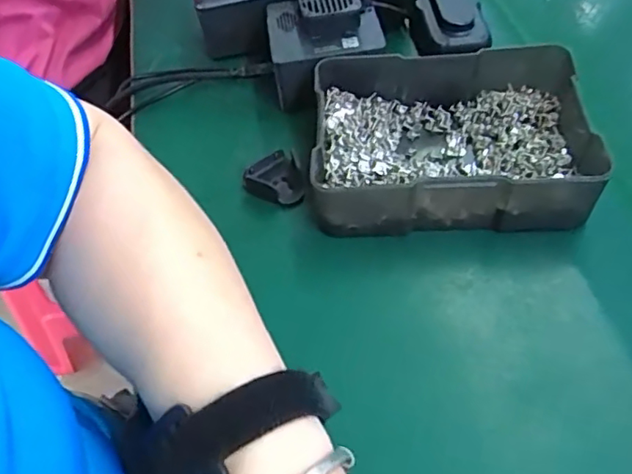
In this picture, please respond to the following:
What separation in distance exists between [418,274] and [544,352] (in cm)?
7.7

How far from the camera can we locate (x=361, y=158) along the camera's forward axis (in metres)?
0.36

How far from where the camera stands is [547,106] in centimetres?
37.5

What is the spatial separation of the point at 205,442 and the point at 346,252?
162mm

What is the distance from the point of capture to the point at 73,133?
0.25 metres

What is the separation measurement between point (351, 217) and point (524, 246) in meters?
0.10

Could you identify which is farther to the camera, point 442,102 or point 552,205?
point 442,102

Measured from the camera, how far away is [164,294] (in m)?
0.23

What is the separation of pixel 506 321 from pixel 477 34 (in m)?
0.23

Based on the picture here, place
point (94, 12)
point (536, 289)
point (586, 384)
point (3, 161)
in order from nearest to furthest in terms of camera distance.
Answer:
point (3, 161) → point (586, 384) → point (536, 289) → point (94, 12)

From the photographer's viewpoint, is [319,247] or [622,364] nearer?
[622,364]

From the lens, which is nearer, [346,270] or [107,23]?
[346,270]

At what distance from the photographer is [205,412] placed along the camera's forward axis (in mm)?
207

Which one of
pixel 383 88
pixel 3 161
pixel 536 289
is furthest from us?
pixel 383 88

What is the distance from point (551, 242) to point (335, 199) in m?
0.13

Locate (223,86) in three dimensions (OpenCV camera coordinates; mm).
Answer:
(-71, -114, 435)

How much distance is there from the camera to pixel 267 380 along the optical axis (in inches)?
8.66

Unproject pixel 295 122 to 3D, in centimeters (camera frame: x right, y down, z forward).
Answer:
(-1.5, -8.1, 40.4)

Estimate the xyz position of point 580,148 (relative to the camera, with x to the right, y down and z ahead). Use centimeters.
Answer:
(15.8, -5.3, 34.0)

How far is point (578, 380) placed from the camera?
0.943 feet

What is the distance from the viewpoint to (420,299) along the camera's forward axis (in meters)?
0.32

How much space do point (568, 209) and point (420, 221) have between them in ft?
0.27

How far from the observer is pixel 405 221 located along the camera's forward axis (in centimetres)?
33.4
